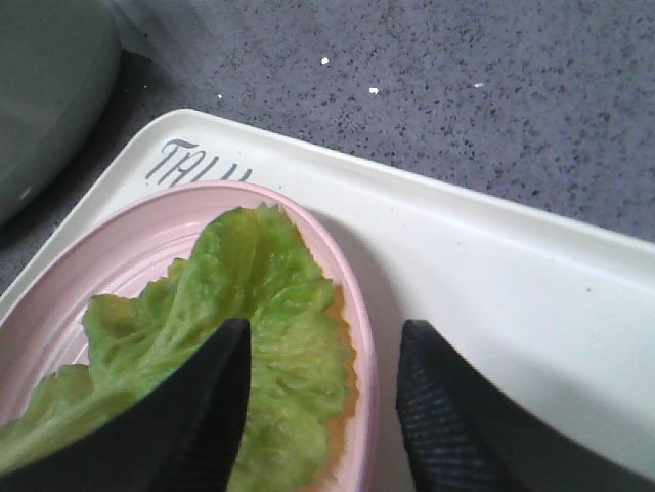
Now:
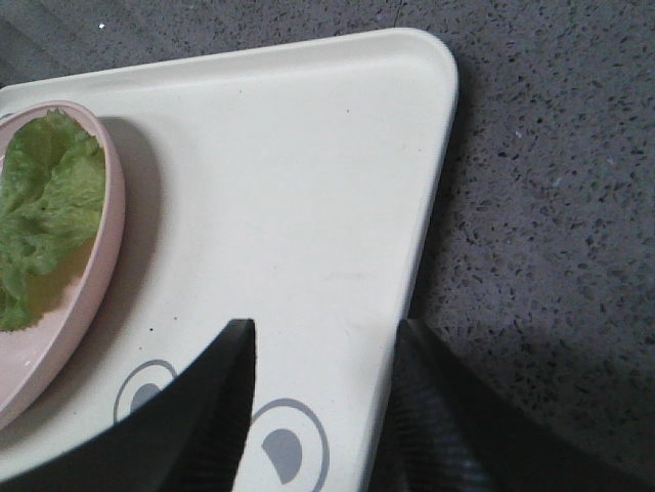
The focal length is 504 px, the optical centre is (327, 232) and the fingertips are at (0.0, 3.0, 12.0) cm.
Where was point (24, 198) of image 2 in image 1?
[203, 328]
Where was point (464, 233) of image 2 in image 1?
out of view
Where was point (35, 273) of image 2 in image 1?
out of view
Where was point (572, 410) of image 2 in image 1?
out of view
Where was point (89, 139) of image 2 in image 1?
[323, 283]
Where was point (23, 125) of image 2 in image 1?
[222, 212]
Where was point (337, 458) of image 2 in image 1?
out of view
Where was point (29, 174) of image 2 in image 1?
[217, 293]
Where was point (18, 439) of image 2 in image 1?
out of view
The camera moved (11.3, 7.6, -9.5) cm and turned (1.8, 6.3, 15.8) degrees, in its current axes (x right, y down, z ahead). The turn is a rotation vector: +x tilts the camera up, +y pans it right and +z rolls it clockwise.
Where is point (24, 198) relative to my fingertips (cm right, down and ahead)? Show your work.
Same point in image 1: (203, 328)
Lens distortion: small
Without the rotation = (203, 328) rotated by (-1.8, -6.3, -15.8) degrees = (177, 387)
Parallax in y = 387 − 198 = 189 px
Pixels from centre = 387 − 232 = 155 px
Depth = (focal length × move down − pixels from centre × move ahead) ÷ parallax = (504 × 7.6 − 155 × (-9.5)) ÷ 189 = (3830.4 − (-1472.5)) ÷ 189 = 5302.9 ÷ 189 = 28.1 cm
Right of the camera = (x − centre x) × depth ÷ focal length = (24 − 327) × 28.1 ÷ 504 = -16.9 cm
Down from the camera = (y − centre y) × depth ÷ focal length = (198 − 232) × 28.1 ÷ 504 = -1.9 cm
Offset = (right, down, depth) − fingertips = (-16.9, -1.9, 28.1) − (0.0, 3.0, 12.0) = (-16.9, -4.9, 16.1) cm
Between the fingers? no
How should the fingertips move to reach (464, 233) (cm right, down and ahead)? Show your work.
Same point in image 1: out of view, so can't triangulate
Depth ≈ 16.3 cm
Right of the camera = (x − centre x) × depth ÷ focal length = (464 − 327) × 16.3 ÷ 504 = 4.4 cm
Down from the camera = (y − centre y) × depth ÷ focal length = (233 − 232) × 16.3 ÷ 504 = 0.0 cm
Offset = (right, down, depth) − fingertips = (4.4, 0.0, 16.3) − (0.0, 3.0, 12.0) = (4.4, -3.0, 4.3) cm
Between the fingers? no
